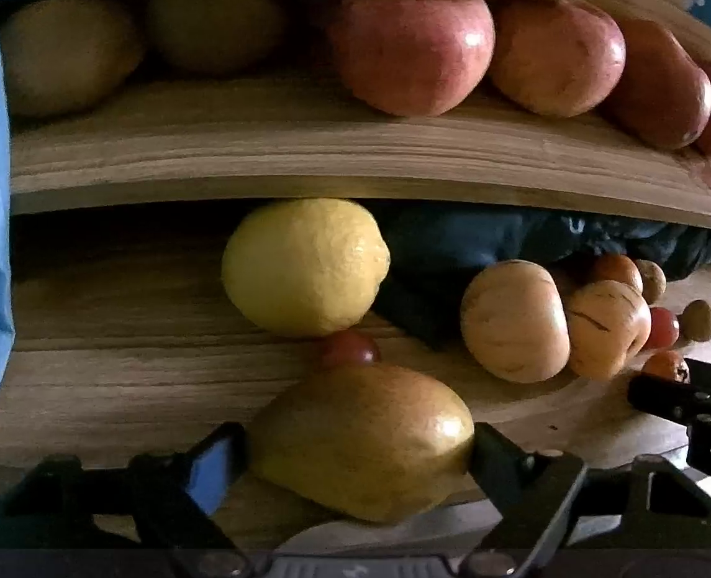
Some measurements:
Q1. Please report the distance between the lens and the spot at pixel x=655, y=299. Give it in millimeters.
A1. That's 218 mm.

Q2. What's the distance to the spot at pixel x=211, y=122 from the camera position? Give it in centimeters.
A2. The depth is 15.5 cm.

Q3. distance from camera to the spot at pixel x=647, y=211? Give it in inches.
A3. Around 7.3 in.

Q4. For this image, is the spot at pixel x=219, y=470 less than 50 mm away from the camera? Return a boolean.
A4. false

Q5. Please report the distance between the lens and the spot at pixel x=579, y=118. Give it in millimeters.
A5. 200 mm, roughly.

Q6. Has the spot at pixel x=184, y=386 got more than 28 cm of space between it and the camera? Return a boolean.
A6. false

